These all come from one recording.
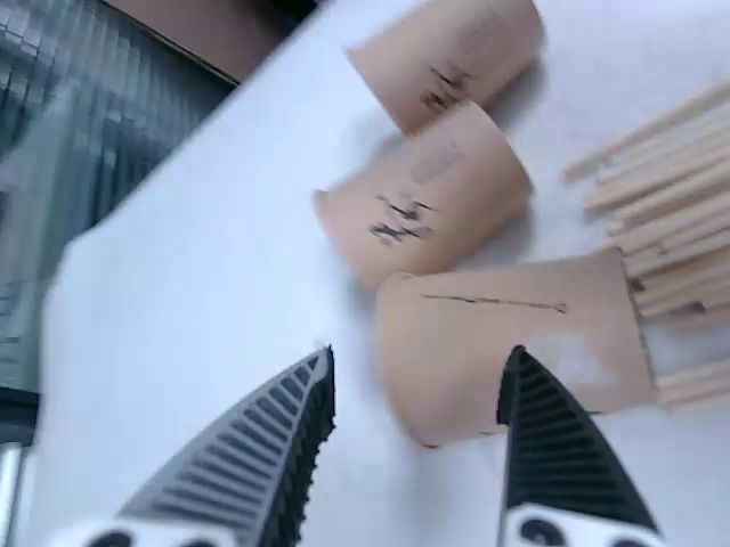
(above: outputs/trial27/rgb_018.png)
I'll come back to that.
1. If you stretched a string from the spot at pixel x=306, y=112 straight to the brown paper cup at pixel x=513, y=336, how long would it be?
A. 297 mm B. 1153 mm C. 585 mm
A
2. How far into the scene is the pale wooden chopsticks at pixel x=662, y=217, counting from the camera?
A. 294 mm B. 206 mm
B
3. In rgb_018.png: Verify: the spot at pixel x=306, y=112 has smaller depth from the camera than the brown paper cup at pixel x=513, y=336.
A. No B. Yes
A
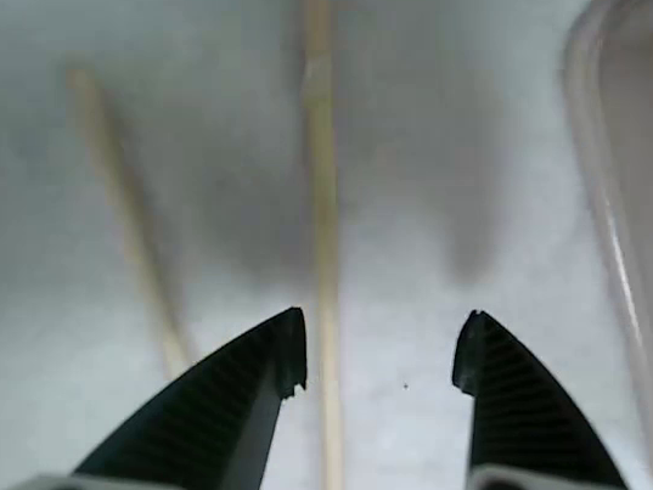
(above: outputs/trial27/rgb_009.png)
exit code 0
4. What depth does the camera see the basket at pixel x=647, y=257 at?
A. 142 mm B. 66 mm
A
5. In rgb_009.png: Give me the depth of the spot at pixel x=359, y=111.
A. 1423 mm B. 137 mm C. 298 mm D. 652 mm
B
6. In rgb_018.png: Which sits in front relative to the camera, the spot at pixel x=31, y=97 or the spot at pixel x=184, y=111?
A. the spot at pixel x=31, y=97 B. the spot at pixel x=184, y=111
A
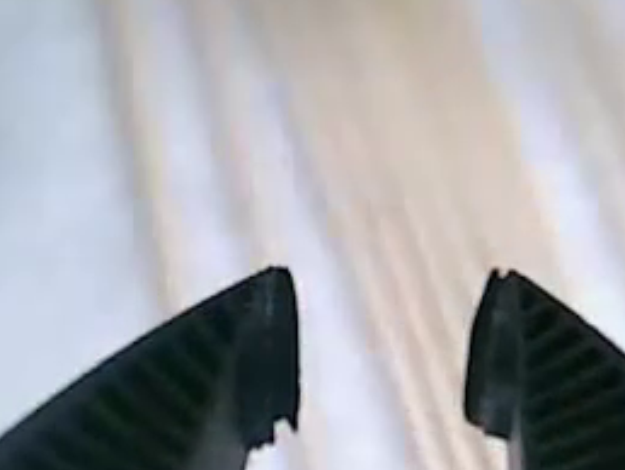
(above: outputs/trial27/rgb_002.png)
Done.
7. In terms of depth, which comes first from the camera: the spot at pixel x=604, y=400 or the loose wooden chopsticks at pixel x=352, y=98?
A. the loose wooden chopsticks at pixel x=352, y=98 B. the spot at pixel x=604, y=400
B
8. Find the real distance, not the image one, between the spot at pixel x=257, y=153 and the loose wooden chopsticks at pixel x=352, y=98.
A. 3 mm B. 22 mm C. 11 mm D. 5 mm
B
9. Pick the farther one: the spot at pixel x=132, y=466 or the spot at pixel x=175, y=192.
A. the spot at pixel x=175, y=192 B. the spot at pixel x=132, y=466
A
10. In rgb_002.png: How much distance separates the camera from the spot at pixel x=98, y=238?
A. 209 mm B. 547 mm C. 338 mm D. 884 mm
A
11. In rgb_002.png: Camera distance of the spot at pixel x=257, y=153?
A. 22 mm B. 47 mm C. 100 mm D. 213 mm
D
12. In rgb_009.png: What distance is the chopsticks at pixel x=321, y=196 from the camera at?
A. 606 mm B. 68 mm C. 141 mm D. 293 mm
C
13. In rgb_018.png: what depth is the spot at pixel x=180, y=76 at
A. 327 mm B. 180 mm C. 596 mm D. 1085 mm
D
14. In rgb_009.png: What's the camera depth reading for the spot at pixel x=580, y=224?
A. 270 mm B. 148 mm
B
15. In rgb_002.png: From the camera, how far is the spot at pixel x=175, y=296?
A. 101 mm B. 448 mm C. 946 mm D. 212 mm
D
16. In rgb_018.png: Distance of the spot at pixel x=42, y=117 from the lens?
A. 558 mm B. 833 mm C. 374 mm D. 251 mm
B
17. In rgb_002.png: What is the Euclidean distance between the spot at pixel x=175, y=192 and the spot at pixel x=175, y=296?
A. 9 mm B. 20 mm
B
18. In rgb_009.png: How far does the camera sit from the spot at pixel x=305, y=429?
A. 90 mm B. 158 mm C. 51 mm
B
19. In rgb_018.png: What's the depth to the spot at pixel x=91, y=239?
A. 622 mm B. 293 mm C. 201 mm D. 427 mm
A
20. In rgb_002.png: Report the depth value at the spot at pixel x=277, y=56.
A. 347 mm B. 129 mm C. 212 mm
C
